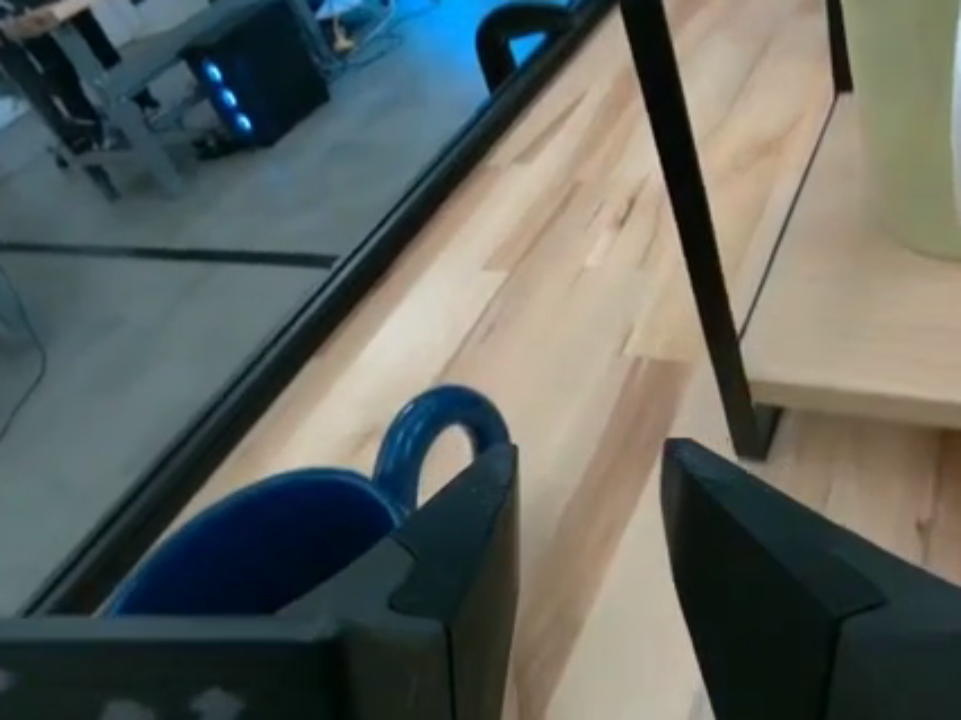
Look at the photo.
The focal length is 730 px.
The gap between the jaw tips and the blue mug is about 15.6 centimetres.
